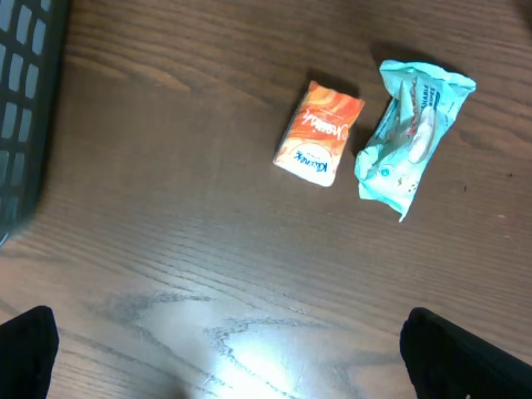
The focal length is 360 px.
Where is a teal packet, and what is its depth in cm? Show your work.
Pixel: (428, 90)
Edge pixels: (361, 198), (434, 66)
Apparent span = √((434 - 361)² + (198 - 66)²) = 151 px
True span ≈ 11.7 cm
Distance = focal length · true span / apparent span = 360 · 11.7 / 151 = 27.9 cm
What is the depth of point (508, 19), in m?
0.30
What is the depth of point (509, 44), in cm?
30.1
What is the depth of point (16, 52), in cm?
26.0
